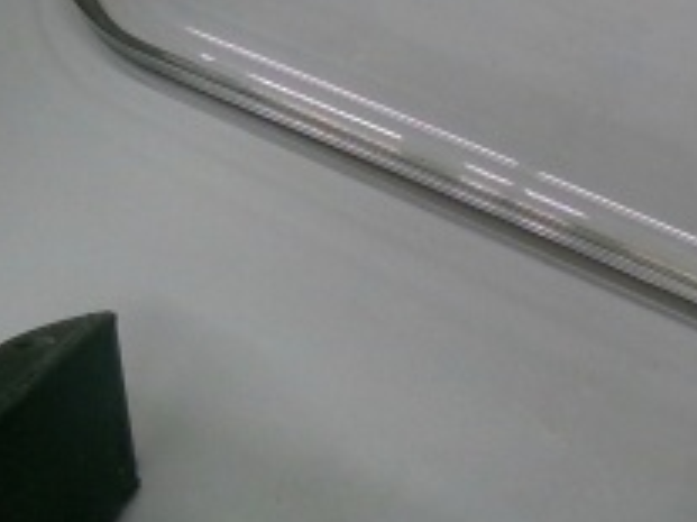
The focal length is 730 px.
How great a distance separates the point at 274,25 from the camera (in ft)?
0.600

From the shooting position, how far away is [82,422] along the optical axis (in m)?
0.090

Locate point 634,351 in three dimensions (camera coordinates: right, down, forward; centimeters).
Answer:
(5.6, 1.8, 13.9)

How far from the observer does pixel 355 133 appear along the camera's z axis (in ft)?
0.547

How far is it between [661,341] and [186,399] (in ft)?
0.307

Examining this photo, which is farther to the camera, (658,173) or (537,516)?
(658,173)

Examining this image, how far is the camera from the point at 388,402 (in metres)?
0.139

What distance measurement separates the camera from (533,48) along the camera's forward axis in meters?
0.173

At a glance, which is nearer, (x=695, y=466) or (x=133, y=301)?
(x=695, y=466)

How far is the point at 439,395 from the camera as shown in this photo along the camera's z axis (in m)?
0.139

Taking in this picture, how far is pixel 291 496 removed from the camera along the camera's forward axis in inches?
5.25

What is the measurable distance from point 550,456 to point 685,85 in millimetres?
93

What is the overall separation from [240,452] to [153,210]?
2.27 inches

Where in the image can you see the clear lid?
(520, 193)

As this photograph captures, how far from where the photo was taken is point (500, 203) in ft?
0.509

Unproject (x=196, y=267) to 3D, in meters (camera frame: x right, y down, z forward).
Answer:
(-0.031, 0.002, 0.156)

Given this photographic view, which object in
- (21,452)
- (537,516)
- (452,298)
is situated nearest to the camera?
(21,452)

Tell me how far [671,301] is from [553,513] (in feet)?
0.163
